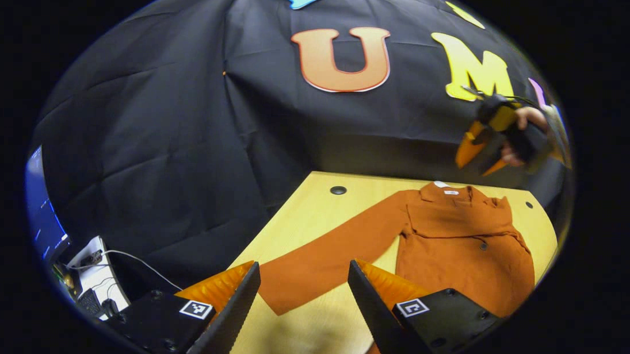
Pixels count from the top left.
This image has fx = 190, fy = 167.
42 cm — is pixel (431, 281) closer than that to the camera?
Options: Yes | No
Yes
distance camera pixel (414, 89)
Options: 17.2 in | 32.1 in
17.2 in
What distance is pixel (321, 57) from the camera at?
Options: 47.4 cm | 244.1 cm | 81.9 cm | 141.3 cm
47.4 cm
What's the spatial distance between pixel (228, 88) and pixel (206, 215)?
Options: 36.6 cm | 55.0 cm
55.0 cm
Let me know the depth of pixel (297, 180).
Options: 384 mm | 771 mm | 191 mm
771 mm
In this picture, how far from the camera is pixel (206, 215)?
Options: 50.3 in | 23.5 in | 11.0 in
23.5 in
